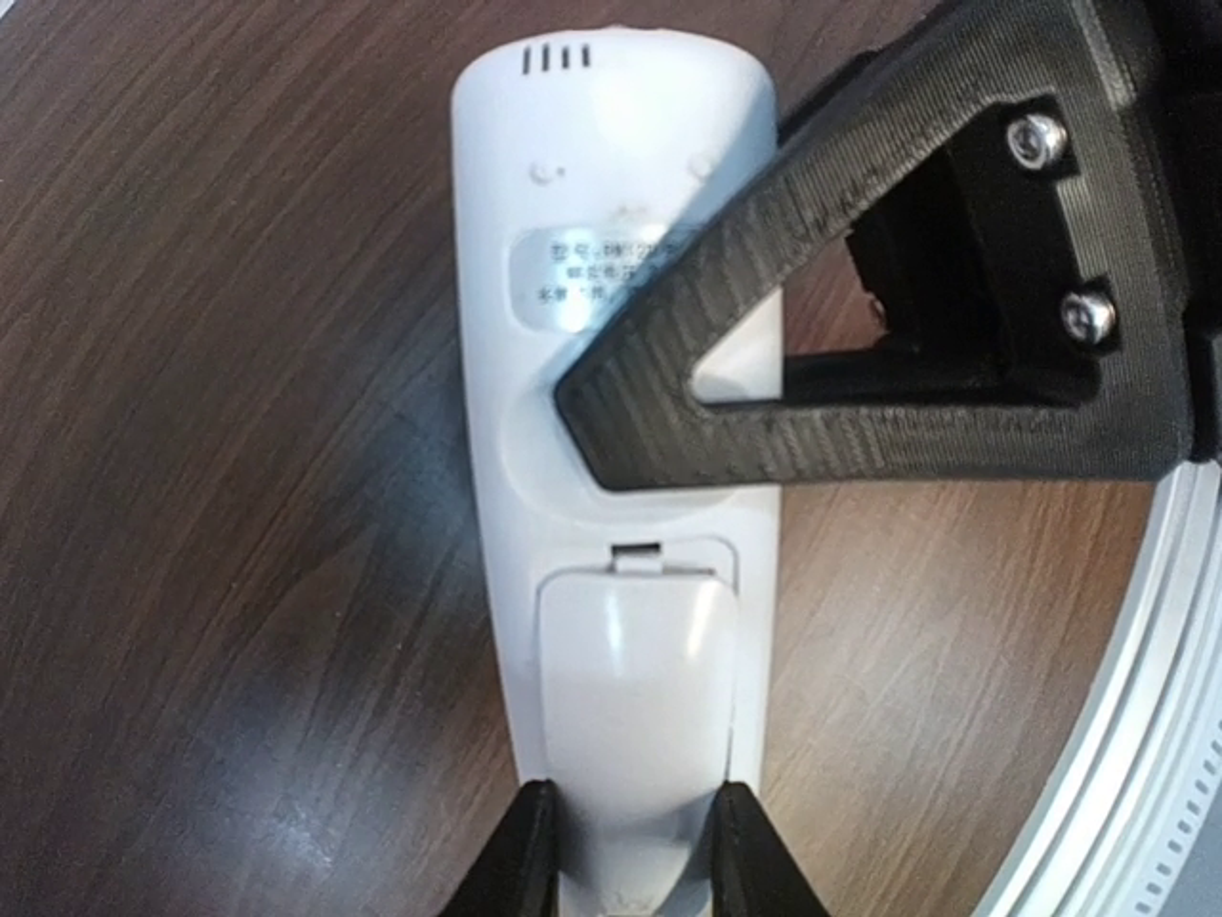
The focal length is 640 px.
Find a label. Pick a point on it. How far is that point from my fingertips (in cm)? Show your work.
Where the fingertips would meet: at (634, 811), depth ≈ 9.3 cm
Label: at (575, 276), depth ≈ 7.2 cm
Forward = object depth − fingertip depth = 7.2 − 9.3 = -2.1 cm
Right of the fingertips ≈ -0.7 cm
Down from the fingertips ≈ -7.6 cm
Total distance = √(forward² + right² + down²) = √((-2.1)² + (-0.7)² + (-7.6)²) = 7.9 cm
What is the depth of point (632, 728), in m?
0.08
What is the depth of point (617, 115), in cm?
6.8
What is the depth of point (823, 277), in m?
0.22
